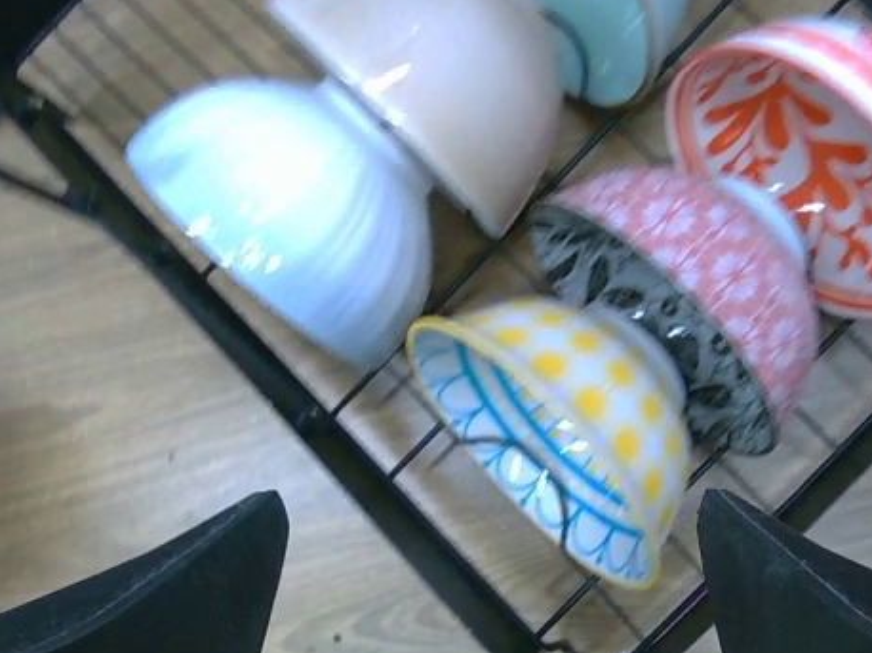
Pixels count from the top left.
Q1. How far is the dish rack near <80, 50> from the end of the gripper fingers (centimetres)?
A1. around 38.0 cm

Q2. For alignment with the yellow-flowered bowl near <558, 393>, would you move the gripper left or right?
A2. right

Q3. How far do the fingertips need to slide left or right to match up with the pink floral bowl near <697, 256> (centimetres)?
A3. right: 5.6 cm

